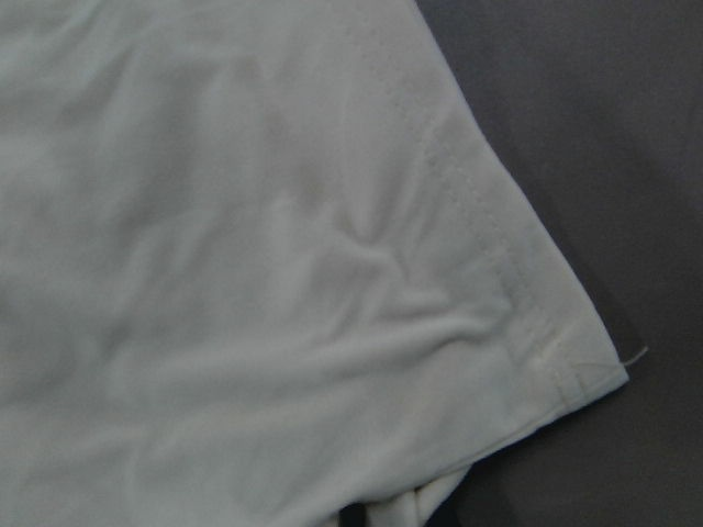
1. What's the straight distance from the surface at (146, 221) over to the surface at (279, 233)?
The direct distance between the surface at (146, 221) and the surface at (279, 233) works out to 44 mm.
2. Estimate depth: the surface at (257, 261).
The camera is separated from the surface at (257, 261) by 156 mm.
3. Range to the surface at (146, 221)?
From the viewpoint of this photo, the surface at (146, 221) is 162 mm away.
4. Work out how far the surface at (268, 83) is from the camera's viewpoint.
The z-distance from the camera to the surface at (268, 83) is 155 mm.
5. Find the distance between the surface at (257, 261) and the surface at (268, 83).
The estimated distance from the surface at (268, 83) to the surface at (257, 261) is 54 mm.
